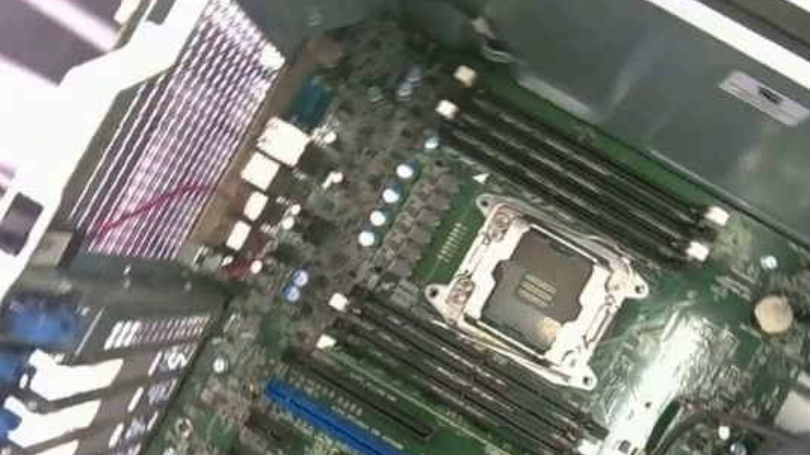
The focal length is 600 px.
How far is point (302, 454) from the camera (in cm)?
32.4
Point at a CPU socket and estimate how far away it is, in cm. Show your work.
Location: (538, 289)
Opposite edges: (469, 252), (607, 326)
Apparent size = √((607 − 469)² + (326 − 252)²) = 157 px
Real size ≈ 8.3 cm
Distance = focal length × real size ÷ apparent size = 600 × 8.3 ÷ 157 = 31.7 cm
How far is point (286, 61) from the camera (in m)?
0.29
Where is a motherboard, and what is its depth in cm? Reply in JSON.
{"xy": [484, 295], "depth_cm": 31.4}
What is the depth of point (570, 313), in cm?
31.5
